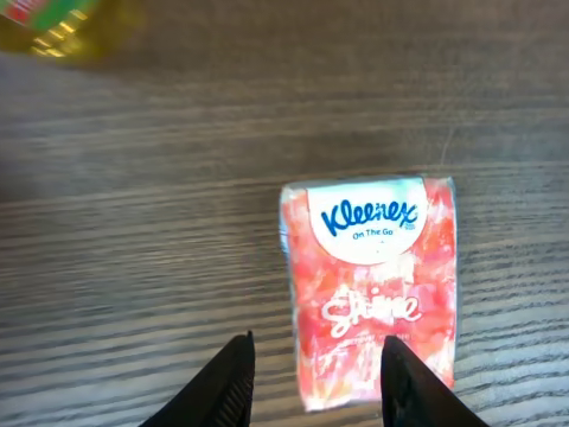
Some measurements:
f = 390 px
**How wide should I open the fingers to get around the red packet? A rough figure will do. Use a full sentence.**
Side to side, the width of the red packet is about 0.05 metres.

